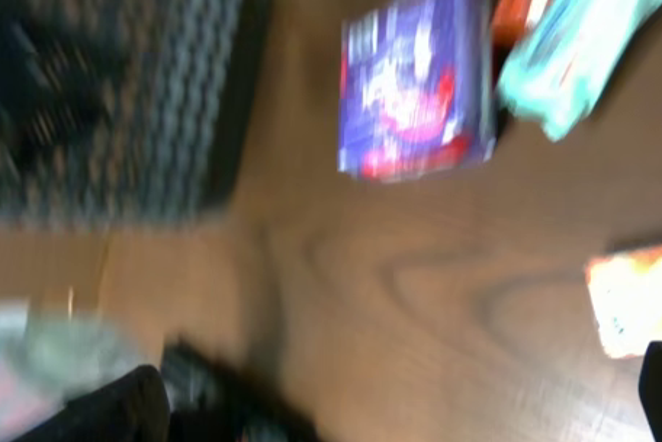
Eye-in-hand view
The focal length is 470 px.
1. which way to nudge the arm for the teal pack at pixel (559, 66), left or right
Right
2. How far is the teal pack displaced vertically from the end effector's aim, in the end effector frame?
Up 37 millimetres
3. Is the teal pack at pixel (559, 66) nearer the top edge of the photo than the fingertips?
Yes
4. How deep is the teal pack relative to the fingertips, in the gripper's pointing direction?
226 millimetres
